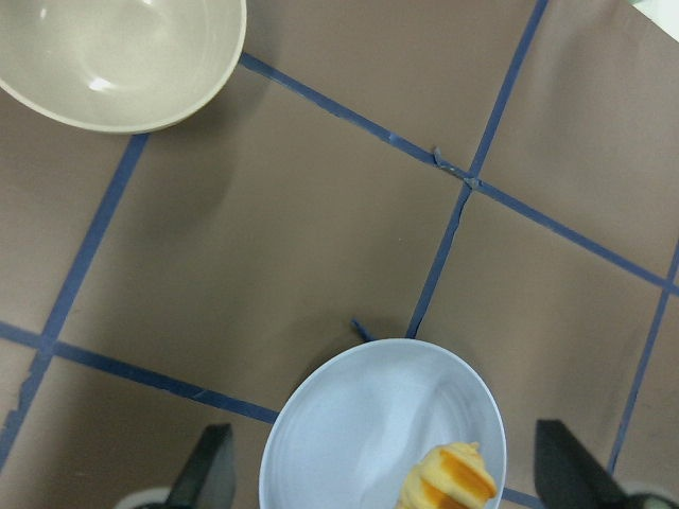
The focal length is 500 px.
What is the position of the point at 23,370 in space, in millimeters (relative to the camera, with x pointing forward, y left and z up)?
(315, 207, -75)

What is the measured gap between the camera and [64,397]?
0.32m

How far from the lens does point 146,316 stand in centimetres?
33.7

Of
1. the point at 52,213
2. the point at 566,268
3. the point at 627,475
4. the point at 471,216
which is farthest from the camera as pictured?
the point at 627,475

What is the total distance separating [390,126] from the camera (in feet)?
1.27

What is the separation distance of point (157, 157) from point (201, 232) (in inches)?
2.27

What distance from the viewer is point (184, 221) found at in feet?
1.12

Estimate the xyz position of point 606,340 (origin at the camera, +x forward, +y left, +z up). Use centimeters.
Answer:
(46.7, -24.3, -8.3)

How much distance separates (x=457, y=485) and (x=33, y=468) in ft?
0.91

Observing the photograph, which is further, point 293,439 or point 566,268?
point 566,268

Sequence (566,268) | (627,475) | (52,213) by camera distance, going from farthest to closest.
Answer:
(627,475), (566,268), (52,213)

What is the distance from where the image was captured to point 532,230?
1.425ft

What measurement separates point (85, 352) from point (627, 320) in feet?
1.52

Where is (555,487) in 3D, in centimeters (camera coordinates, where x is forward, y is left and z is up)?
(12.2, -5.1, -5.8)

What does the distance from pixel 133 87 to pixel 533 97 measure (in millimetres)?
320

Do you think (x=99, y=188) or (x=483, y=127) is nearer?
(x=99, y=188)

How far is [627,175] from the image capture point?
0.47 meters

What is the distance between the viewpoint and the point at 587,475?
11.0cm

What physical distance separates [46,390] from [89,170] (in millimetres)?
145

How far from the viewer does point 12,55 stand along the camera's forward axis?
292 mm

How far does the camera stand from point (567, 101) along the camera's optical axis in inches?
17.37

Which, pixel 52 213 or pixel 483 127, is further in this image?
pixel 483 127

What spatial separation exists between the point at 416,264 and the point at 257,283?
12.8 cm
